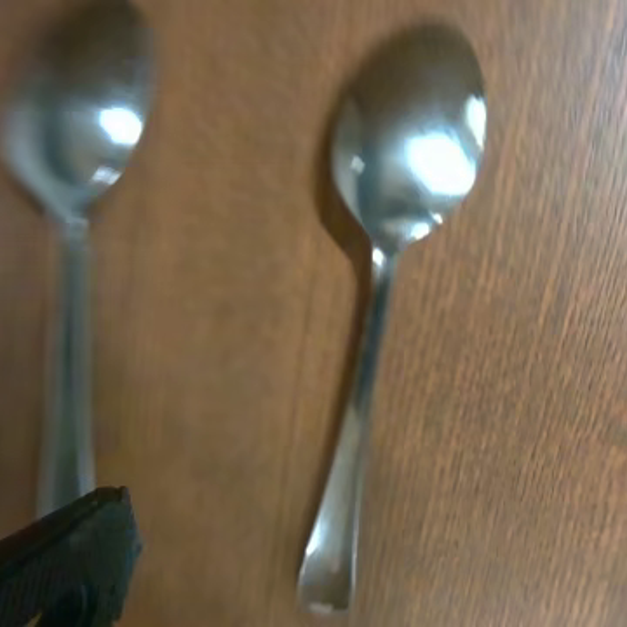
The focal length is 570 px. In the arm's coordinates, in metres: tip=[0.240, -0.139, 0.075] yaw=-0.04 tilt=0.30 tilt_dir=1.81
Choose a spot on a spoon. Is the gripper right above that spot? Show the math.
Spoon: at (391, 262)
Going straight down, the gripper lands at: (423, 386)
Gap right in the image ≈ -0.011 m
Gap up in the image ≈ 0.040 m
Image right, in the arm's axes = (cos(yaw), sin(yaw)) = (cos(-0.04), sin(-0.04)) = (0.999, -0.040)
Image up, in the arm's axes = (-sin(yaw), cos(yaw)) = (0.040, 0.999)
Move = gap right × image right + gap up × image up = -0.011 × (0.999, -0.040) + 0.040 × (0.040, 0.999) = (-0.009, 0.040) m
Goal = tip + move = (0.240, -0.139) + (-0.009, 0.040) = (0.231, -0.099) m
Distance to move = √((-0.009)² + 0.040²) = 0.041 m
Lined up (within 0.02 m)? 0.041 ≥ 0.02, so no
